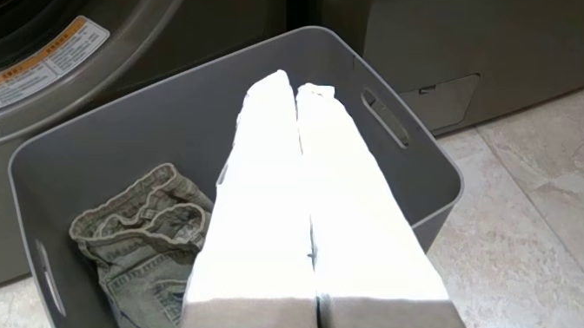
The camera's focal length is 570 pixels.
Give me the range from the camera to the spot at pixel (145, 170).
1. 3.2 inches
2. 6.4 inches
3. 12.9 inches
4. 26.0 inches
4
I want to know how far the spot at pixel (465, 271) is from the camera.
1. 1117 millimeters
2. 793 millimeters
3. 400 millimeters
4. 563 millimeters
2
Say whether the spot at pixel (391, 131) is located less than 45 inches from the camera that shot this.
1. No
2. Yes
2
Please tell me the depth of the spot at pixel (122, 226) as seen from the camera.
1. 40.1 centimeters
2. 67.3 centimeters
2
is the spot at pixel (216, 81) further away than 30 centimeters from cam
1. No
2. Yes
2
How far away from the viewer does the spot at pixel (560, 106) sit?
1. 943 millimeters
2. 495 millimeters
1
